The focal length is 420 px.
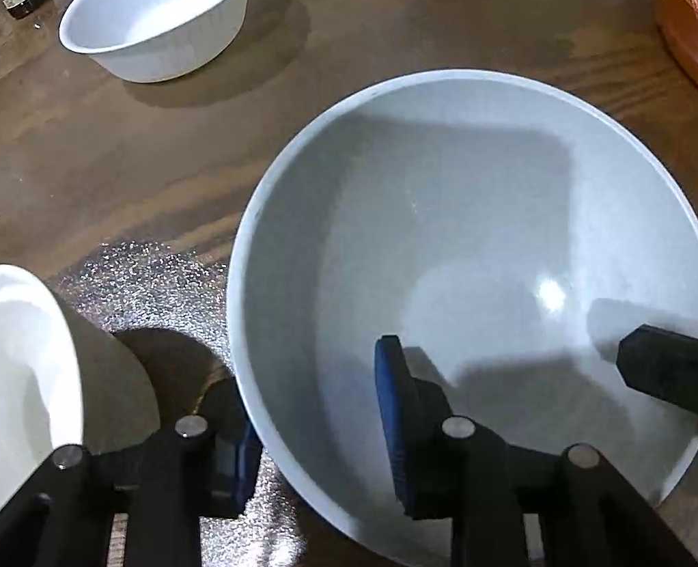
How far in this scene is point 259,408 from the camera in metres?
0.09

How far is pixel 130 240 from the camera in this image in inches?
6.49

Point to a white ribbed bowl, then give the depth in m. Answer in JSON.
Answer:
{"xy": [158, 7], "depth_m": 0.204}

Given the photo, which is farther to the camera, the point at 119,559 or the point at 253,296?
the point at 119,559

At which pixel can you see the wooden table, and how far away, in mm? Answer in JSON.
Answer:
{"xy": [397, 21], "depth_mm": 207}

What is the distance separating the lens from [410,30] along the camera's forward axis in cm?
20.4

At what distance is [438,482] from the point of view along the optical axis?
0.07 m

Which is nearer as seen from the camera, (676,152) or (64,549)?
(64,549)

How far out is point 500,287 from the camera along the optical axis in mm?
149

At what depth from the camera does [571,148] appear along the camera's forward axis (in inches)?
4.92

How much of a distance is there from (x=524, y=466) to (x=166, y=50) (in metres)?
0.20

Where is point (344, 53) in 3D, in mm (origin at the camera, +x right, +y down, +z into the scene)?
(-1, -121, 198)

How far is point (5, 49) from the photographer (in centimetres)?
23.0

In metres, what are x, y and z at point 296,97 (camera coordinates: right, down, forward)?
(-0.025, -0.090, 0.188)

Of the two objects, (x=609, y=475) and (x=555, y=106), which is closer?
(x=609, y=475)

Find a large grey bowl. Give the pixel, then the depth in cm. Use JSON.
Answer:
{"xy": [472, 232], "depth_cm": 14.7}

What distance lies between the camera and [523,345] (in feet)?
0.48

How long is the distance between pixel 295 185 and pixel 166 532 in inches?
3.53

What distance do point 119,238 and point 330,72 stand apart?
13.1 centimetres

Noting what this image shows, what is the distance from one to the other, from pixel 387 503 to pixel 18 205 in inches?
8.90
